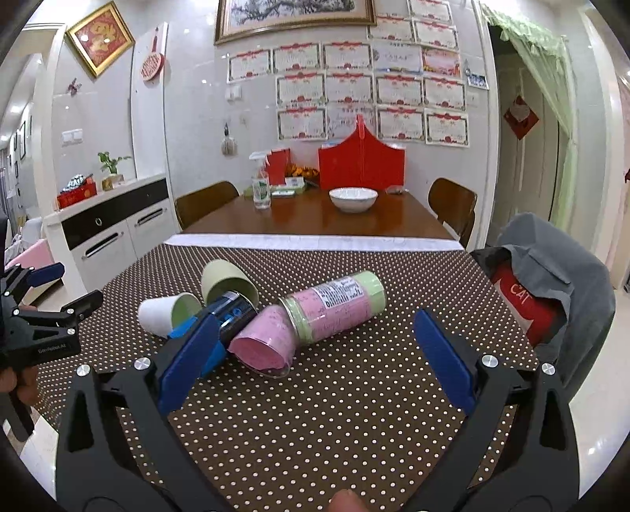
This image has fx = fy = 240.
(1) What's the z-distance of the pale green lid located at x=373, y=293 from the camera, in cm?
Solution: Approximately 30.2 centimeters.
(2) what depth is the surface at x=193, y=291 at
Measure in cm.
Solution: Roughly 40.4 centimeters.
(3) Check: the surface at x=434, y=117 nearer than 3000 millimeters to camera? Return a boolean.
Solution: true
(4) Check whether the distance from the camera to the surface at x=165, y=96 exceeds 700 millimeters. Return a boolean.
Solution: true
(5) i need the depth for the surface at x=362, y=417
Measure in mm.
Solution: About 195 millimeters from the camera.
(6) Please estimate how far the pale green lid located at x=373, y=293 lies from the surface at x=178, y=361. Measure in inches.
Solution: 10.3 inches or so.
